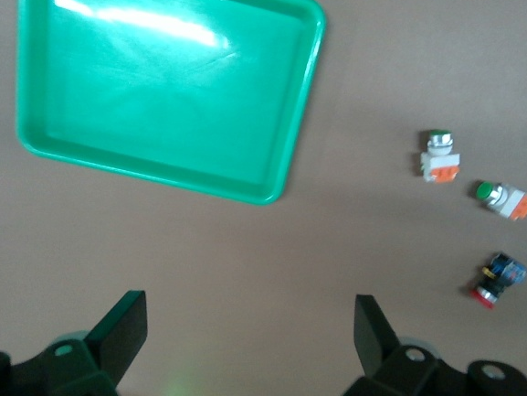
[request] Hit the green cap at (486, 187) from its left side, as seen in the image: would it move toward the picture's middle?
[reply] no
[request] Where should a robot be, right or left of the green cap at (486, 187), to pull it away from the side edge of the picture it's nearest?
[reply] left
